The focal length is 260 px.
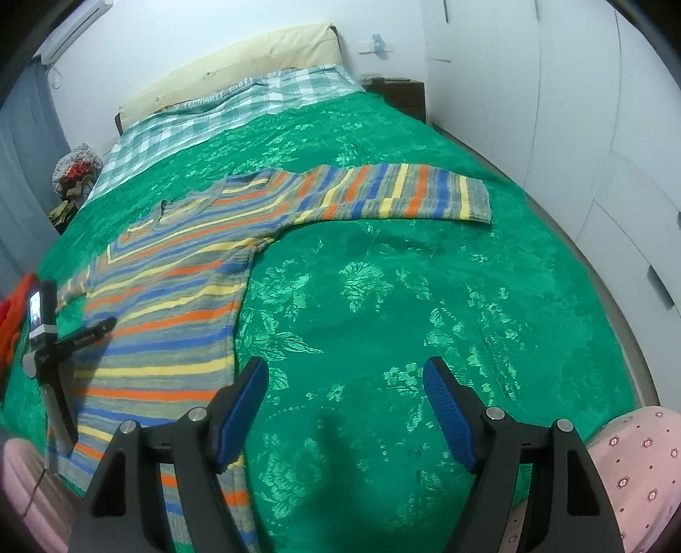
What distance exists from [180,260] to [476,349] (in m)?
0.345

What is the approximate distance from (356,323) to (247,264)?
14.3 cm

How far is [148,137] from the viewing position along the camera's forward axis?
105.8 cm

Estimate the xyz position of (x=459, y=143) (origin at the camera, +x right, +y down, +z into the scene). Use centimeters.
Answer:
(74.6, -94.7, 138.4)

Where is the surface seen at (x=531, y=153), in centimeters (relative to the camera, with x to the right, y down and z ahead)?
(80.9, -59.1, 80.1)

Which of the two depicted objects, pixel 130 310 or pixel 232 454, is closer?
pixel 232 454

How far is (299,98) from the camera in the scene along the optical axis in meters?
1.013

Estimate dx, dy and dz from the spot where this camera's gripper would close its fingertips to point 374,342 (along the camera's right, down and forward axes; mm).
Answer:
(20, 2, 57)

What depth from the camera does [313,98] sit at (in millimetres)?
970

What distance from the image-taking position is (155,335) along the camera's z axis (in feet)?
0.723

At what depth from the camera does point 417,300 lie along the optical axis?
0.656ft

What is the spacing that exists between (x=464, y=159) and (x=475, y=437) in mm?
374

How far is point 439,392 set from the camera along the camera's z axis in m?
0.092

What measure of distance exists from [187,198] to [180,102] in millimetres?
1477

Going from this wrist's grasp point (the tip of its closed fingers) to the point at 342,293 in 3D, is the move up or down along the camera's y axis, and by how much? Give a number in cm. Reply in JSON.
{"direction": "up", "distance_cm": 3.3}

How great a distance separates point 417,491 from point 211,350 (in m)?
0.193

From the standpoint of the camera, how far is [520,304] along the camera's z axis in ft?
0.551

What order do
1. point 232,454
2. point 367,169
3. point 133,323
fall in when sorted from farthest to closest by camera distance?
1. point 367,169
2. point 133,323
3. point 232,454

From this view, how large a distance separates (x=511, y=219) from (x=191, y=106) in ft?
5.800

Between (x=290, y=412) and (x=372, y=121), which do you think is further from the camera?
(x=372, y=121)

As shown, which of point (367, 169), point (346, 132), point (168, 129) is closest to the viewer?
point (367, 169)

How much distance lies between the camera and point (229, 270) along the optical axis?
262mm

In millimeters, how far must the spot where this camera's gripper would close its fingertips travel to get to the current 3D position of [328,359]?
59

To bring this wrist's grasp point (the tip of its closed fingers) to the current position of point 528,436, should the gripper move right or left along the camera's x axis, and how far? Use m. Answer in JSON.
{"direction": "right", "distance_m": 0.059}

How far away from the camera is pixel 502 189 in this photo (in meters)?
0.283

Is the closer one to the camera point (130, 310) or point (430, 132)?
point (130, 310)

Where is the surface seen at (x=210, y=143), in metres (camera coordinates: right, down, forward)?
(-0.506, -0.552, 0.772)
